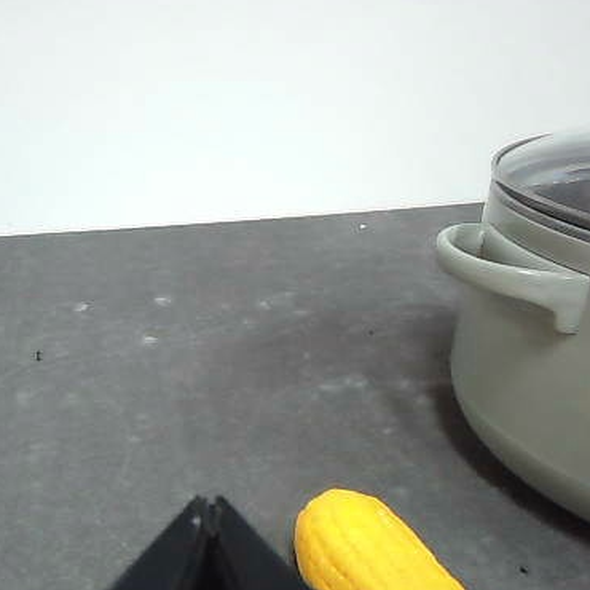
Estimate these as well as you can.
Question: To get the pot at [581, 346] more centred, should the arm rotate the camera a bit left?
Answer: No

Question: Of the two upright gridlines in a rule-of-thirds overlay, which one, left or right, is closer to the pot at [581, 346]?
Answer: Right

